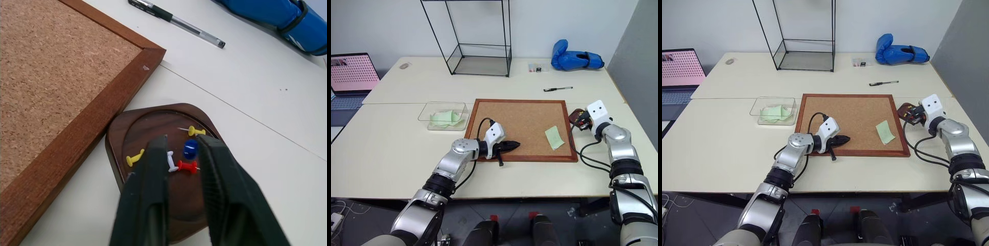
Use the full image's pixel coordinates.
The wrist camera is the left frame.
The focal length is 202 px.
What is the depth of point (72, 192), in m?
0.112
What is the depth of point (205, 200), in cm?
7.6
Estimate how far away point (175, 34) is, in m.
0.252
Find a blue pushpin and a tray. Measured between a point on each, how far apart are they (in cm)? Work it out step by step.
Blue pushpin: pixel (190, 149), depth ≈ 14.8 cm
Tray: pixel (125, 135), depth ≈ 13.5 cm
Difference in the image plane ≈ 4.6 cm
Depth difference = 14.8 - 13.5 = 1.3 cm
Straight-line distance = sqrt(difference in the image plane^2 + depth difference^2) = sqrt(4.6^2 + 1.3^2) = 4.8 cm
